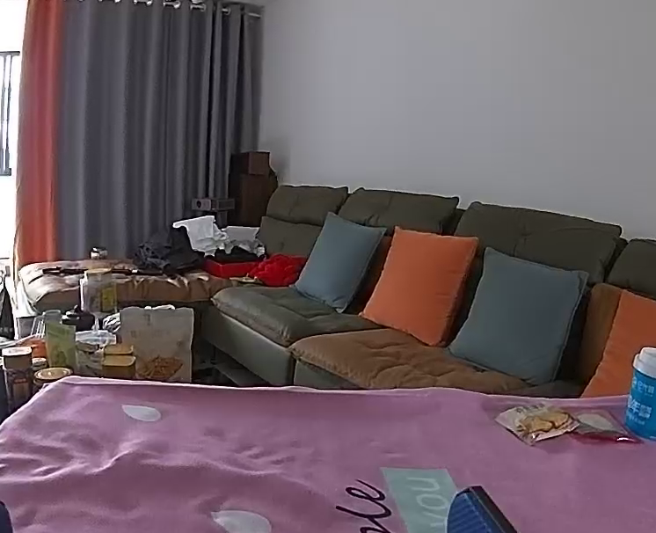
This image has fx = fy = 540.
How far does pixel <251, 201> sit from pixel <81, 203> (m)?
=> Around 1.118 meters, point to point.
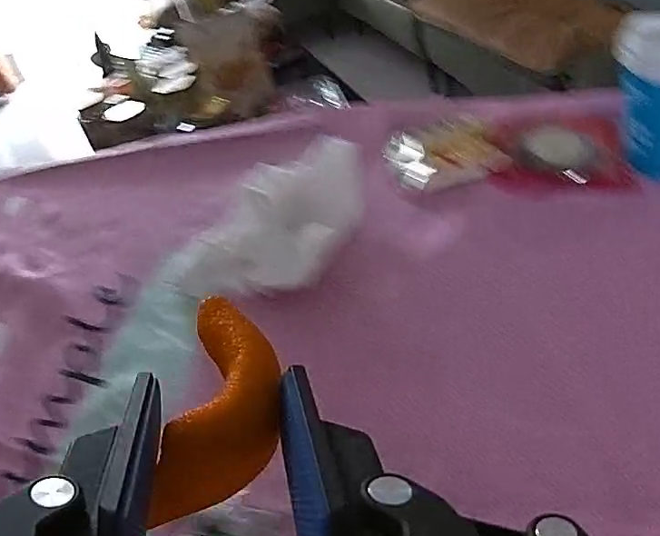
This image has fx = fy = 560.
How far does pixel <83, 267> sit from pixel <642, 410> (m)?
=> Around 0.291 meters, point to point.
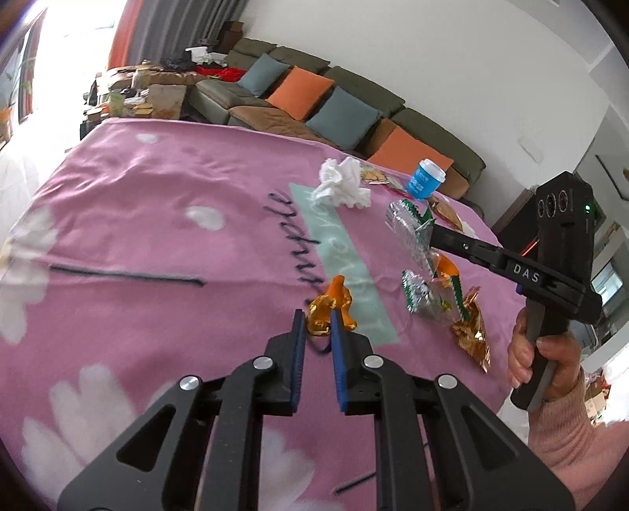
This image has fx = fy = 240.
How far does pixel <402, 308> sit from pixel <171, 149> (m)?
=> Around 0.276 meters, point to point.
